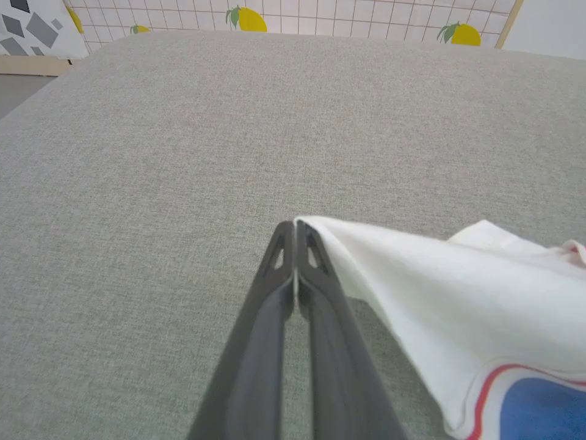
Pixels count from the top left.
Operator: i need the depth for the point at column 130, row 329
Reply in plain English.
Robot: About 14.4cm from the camera.
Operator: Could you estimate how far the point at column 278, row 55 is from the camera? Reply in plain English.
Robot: The point at column 278, row 55 sits about 31.9cm away.
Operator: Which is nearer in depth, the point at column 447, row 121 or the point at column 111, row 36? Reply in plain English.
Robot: It looks like the point at column 447, row 121 is nearer.
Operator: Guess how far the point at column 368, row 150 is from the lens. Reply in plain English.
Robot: Approximately 21.6cm.
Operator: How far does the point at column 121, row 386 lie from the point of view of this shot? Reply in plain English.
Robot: Around 13.1cm.
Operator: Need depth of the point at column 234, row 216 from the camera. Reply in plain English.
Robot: The point at column 234, row 216 sits about 18.4cm away.
